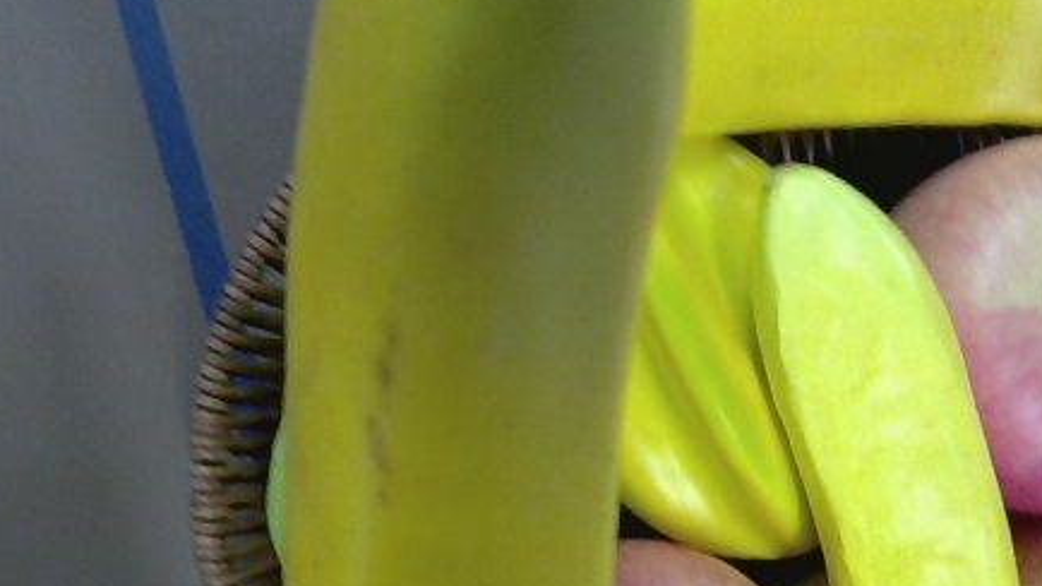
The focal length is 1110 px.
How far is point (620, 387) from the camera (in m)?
0.14
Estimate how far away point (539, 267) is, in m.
0.13
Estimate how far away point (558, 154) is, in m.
0.13
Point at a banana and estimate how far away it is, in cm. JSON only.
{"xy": [493, 94], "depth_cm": 12.5}
